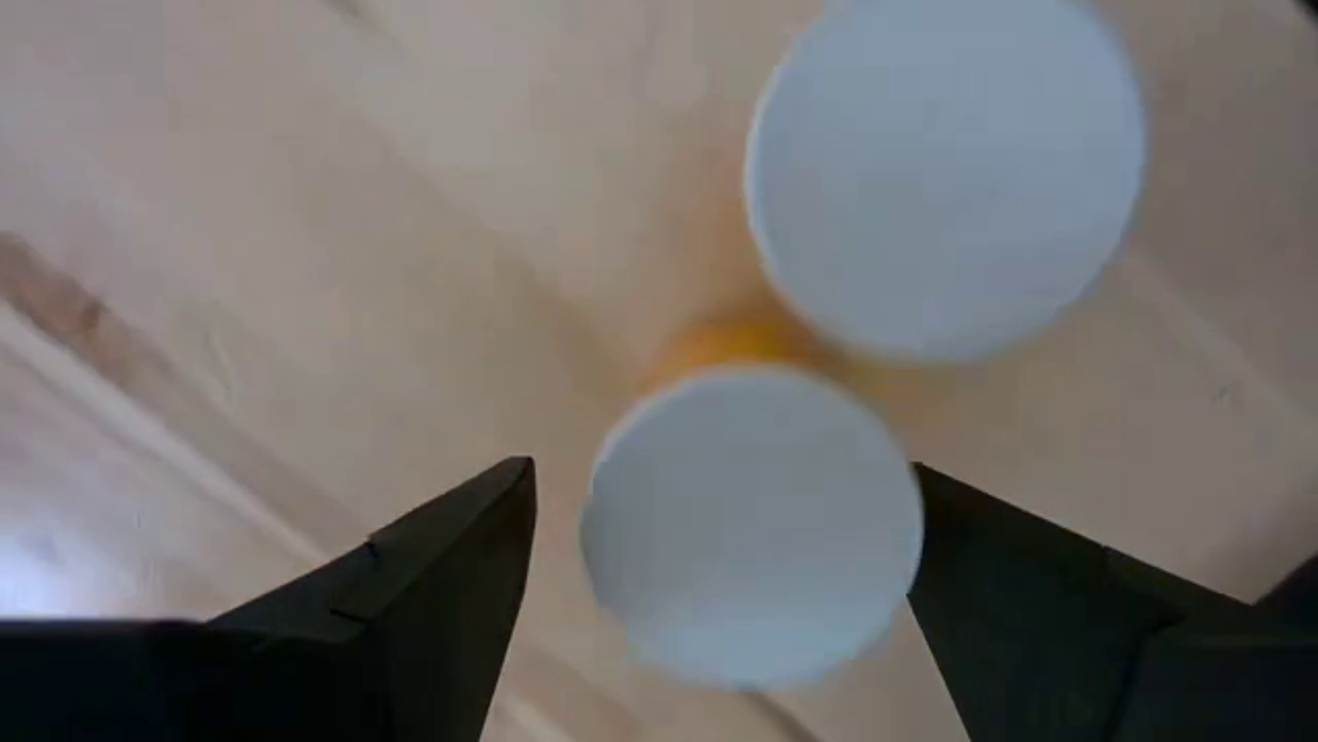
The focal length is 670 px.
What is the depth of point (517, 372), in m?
0.178
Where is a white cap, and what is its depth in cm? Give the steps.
Location: (752, 524)
Endpoints: (590, 569), (916, 487)
Span in pixels = √((916 - 590)² + (569 - 487)²) = 336 px
Physical span ≈ 4.5 cm
Depth = focal length × physical span / span in pixels = 670 × 4.5 / 336 = 9.0 cm
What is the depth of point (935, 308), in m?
0.111
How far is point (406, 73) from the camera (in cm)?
16.0
